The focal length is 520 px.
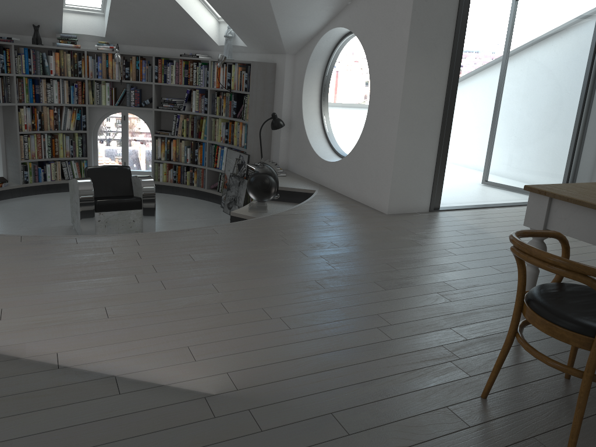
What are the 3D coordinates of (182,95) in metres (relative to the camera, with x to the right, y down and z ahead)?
(-1.76, -1.72, 7.87)

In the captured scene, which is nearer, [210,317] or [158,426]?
[158,426]

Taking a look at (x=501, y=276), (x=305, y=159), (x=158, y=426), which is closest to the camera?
(x=158, y=426)

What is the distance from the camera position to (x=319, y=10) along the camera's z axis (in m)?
5.47

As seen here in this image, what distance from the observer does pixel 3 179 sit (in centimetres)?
699

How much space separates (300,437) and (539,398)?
1.06m

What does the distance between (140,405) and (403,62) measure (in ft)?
12.3

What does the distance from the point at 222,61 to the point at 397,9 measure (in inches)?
112

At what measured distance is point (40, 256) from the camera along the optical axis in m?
3.28

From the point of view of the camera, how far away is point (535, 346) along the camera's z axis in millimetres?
2614

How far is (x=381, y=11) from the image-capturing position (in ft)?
16.1

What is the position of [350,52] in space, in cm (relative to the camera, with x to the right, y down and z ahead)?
(318, -948, 3148)

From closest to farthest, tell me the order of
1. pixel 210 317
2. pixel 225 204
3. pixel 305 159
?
1. pixel 210 317
2. pixel 305 159
3. pixel 225 204

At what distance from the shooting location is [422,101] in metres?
4.82

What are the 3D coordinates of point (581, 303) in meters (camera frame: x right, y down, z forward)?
(1.06, 0.36, 1.94)

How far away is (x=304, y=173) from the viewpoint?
6.47 metres

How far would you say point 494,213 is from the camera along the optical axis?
536 centimetres

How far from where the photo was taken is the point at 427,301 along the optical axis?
3.06 m

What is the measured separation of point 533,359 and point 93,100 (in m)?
6.93

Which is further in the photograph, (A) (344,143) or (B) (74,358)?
(A) (344,143)

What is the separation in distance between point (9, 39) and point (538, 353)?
7152 mm

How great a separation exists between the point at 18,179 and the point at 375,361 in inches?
254

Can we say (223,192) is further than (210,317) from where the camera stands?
Yes
